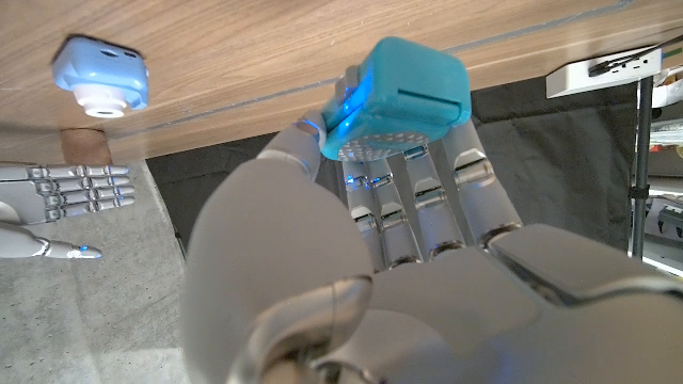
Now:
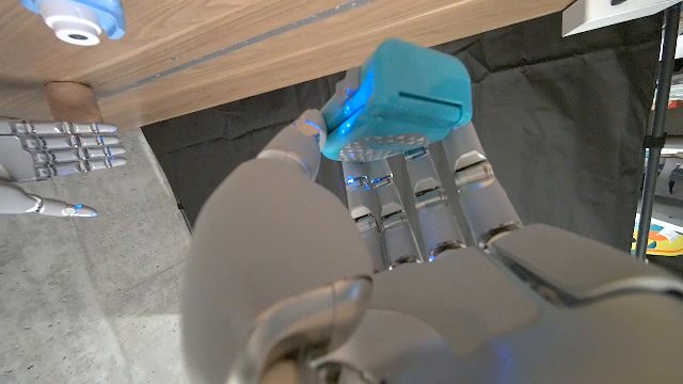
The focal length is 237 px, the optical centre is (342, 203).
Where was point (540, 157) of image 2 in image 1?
[532, 202]
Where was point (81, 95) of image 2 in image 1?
[95, 141]
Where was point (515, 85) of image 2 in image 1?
[506, 136]
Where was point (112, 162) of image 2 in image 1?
[121, 202]
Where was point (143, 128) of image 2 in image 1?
[148, 160]
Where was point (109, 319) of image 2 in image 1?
[94, 355]
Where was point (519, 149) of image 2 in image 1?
[511, 194]
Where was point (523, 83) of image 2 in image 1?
[513, 134]
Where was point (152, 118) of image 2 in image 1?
[157, 153]
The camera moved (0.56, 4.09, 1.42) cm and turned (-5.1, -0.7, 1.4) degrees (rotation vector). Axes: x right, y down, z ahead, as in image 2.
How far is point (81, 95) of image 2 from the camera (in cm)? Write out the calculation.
In image 1: (95, 141)
Lens distortion: small, but non-square pixels can throw off triangulation
Depth ~ 41.4 cm
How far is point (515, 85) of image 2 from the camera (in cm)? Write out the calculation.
In image 1: (506, 136)
Lens distortion: small, but non-square pixels can throw off triangulation
Depth ~ 60.5 cm
